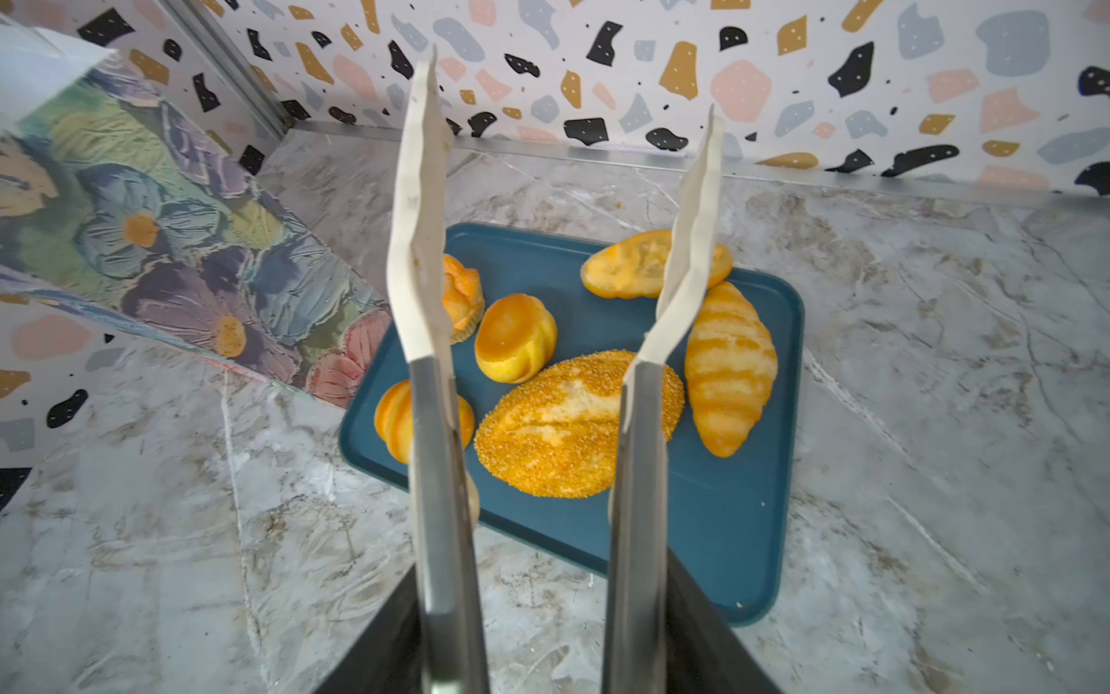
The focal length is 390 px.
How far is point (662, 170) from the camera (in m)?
0.463
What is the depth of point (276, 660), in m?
0.311
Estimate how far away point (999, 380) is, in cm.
30.1
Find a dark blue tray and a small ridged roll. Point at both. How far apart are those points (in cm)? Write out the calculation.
Dark blue tray: at (730, 495), depth: about 29.8 cm
Small ridged roll: at (730, 350), depth: about 29.3 cm
Gap in the image plane: about 10.4 cm
Depth gap = 29.8 - 29.3 = 0.5 cm
Total distance = sqrt(gap in the image plane^2 + depth gap^2) = sqrt(10.4^2 + 0.5^2) = 10.4 cm
